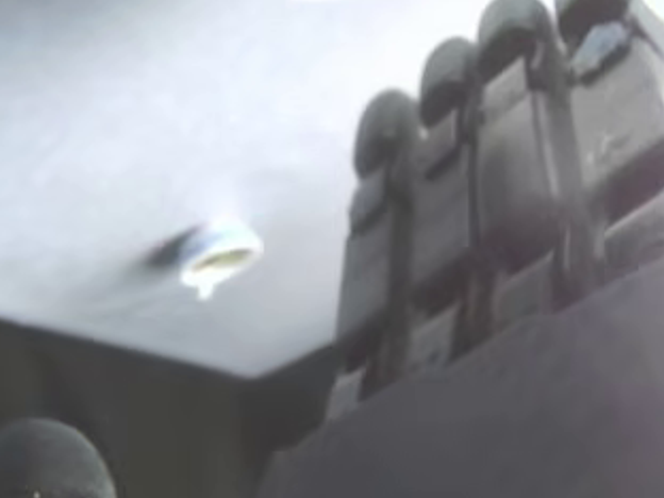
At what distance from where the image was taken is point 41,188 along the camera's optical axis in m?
0.298

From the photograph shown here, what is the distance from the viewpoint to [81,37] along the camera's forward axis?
0.756ft

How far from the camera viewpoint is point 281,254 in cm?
49.5

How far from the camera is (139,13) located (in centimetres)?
23.2

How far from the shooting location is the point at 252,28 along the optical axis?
0.856 feet

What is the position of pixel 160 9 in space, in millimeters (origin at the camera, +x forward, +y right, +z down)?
(234, -55, -77)

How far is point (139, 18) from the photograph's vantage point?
0.766 ft

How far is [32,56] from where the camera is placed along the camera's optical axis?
231 mm

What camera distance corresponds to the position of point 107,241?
1.202ft

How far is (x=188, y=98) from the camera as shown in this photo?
28.5 cm

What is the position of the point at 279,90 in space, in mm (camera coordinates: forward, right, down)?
(305, -22, -68)

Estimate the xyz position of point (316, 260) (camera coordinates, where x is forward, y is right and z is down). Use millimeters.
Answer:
(539, -12, 9)
